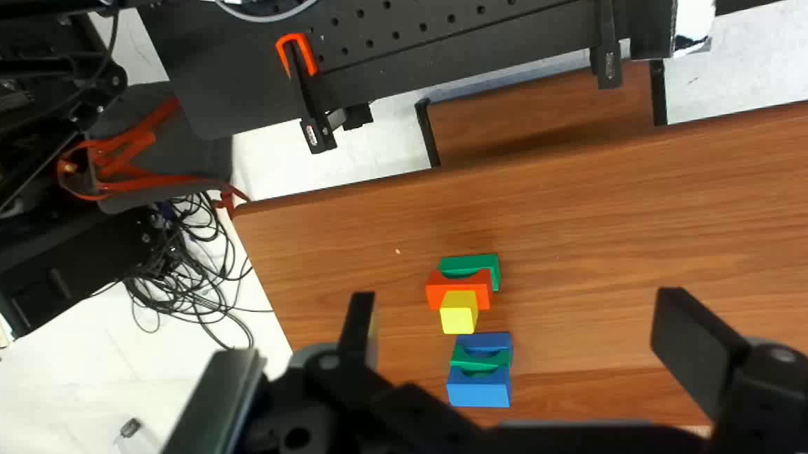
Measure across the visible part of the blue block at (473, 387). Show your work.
Physical span ≈ 6.3 cm
Opposite edges: (447, 387), (510, 387)
Apparent span = 510 - 447 = 63 px
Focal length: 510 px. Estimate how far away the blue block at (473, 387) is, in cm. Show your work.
Distance from the camera = focal length · physical span / apparent span = 510 · 6.3 / 63 = 51.0 cm
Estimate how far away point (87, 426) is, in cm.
230.8
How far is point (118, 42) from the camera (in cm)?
132.4
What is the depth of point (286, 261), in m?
0.597
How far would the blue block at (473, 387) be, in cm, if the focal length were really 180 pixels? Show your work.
Distance from the camera = focal length · physical span / apparent span = 180 · 6.3 / 63 = 18.0 cm
